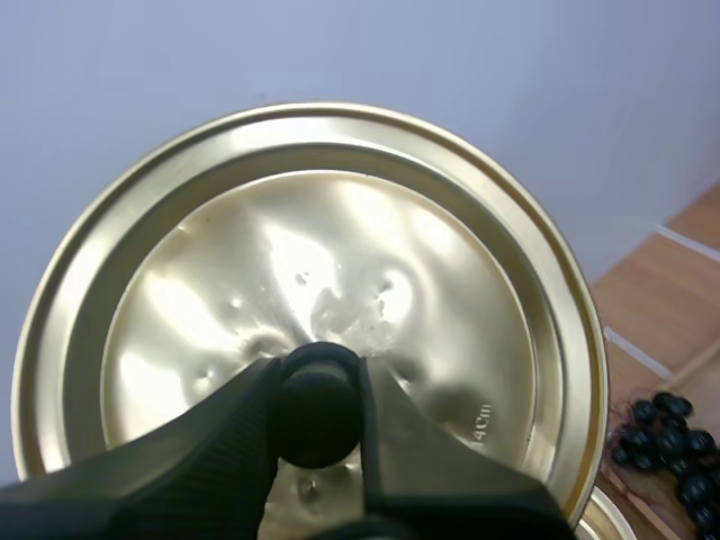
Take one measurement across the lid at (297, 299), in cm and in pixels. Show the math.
Real size ≈ 18.0 cm
Endpoints: (43, 278), (599, 325)
Apparent size = √((599 - 43)² + (325 - 278)²) = 558 px
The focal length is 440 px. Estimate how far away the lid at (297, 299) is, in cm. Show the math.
Distance from the camera = focal length × real size / apparent size = 440 × 18.0 / 558 = 14.2 cm
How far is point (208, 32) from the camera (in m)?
0.33
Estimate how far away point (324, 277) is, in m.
0.15
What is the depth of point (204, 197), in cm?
15.2
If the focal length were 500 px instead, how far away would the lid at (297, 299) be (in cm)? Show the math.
Distance from the camera = focal length × real size / apparent size = 500 × 18.0 / 558 = 16.1 cm
